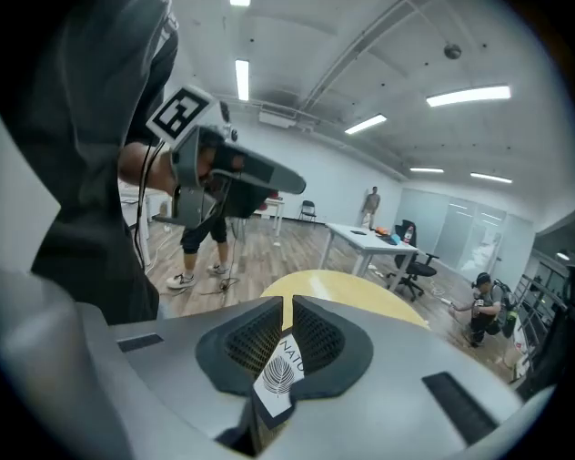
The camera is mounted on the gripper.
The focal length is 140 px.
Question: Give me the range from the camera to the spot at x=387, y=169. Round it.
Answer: ~188 inches

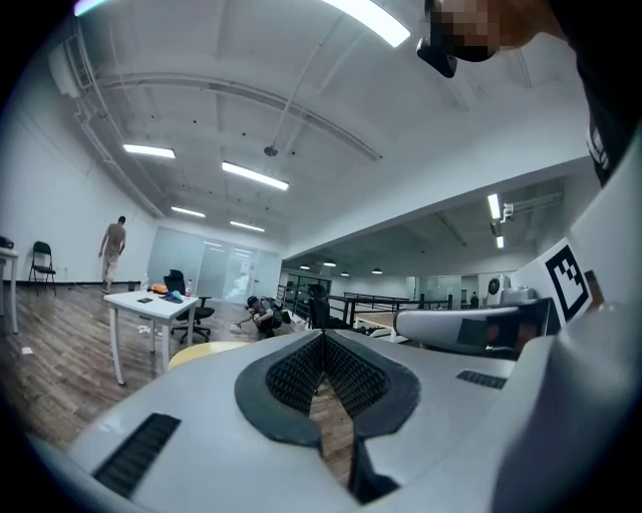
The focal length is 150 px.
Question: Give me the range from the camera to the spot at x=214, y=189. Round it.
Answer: ~169 inches

